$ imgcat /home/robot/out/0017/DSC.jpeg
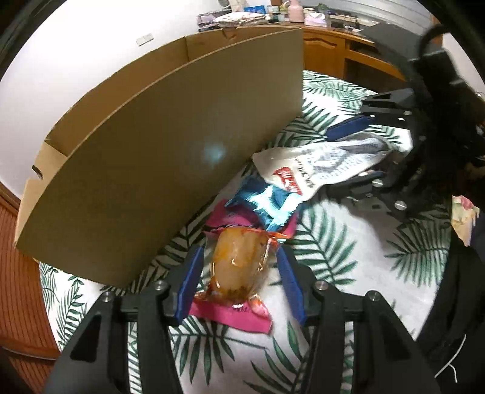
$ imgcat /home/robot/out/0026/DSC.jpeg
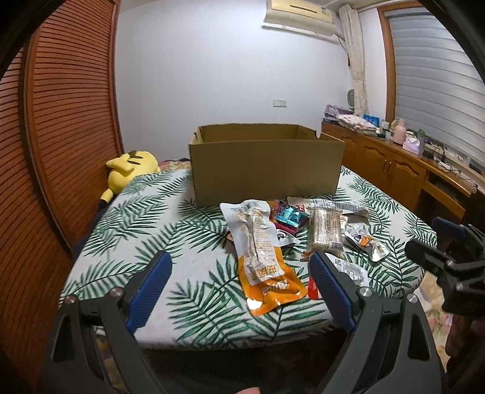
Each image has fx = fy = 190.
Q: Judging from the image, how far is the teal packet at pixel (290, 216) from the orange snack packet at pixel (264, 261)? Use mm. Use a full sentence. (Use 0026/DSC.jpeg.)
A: From the teal packet at pixel (290, 216) to the orange snack packet at pixel (264, 261) it is 92 millimeters.
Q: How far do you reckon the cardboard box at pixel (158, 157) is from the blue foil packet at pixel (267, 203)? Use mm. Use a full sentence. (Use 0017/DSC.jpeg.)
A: A string stretched from the cardboard box at pixel (158, 157) to the blue foil packet at pixel (267, 203) would measure 88 millimeters.
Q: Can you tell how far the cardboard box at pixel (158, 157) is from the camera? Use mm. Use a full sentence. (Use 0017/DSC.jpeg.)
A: The depth of the cardboard box at pixel (158, 157) is 107 millimeters.
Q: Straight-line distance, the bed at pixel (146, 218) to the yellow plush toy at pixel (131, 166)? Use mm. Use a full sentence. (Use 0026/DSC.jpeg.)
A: As the crow flies, the bed at pixel (146, 218) to the yellow plush toy at pixel (131, 166) is 724 millimeters.
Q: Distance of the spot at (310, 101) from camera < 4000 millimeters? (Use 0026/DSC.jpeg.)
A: Yes.
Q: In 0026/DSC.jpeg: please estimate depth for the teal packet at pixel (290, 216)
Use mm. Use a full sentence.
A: The teal packet at pixel (290, 216) appears at a camera distance of 269 millimeters.
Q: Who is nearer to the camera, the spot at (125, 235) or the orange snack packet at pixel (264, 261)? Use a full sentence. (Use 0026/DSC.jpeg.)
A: Between the spot at (125, 235) and the orange snack packet at pixel (264, 261), the one more in the foreground is the orange snack packet at pixel (264, 261).
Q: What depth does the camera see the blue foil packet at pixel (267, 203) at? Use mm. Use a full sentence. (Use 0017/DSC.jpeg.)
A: The distance from the camera to the blue foil packet at pixel (267, 203) is 147 millimeters.
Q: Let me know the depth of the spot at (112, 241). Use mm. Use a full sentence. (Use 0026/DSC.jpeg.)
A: From where the picture was taken, the spot at (112, 241) is about 257 millimeters away.
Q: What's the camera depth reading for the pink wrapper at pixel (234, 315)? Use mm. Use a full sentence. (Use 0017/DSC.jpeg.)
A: The distance between the lens and the pink wrapper at pixel (234, 315) is 118 millimeters.
